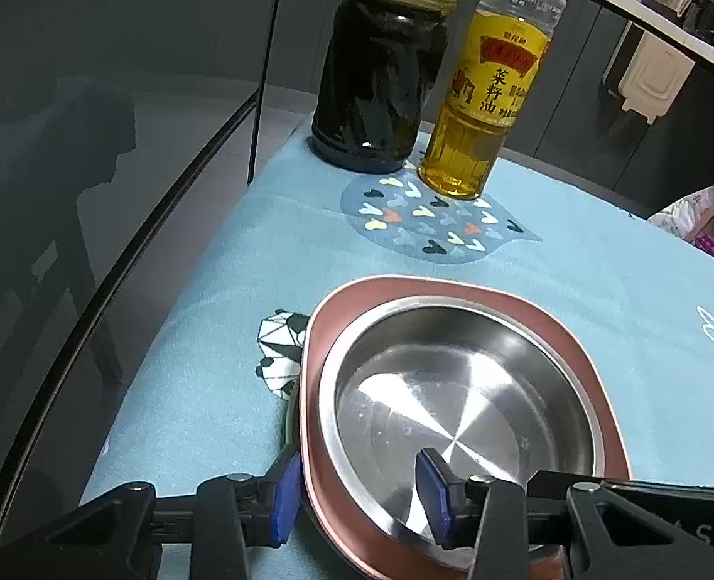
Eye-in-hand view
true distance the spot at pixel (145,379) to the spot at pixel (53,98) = 6.8 inches
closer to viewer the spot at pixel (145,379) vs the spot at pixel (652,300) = The spot at pixel (145,379)
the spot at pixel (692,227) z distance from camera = 44.7 inches
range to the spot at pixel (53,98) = 8.3 inches
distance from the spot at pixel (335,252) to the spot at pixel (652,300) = 10.2 inches
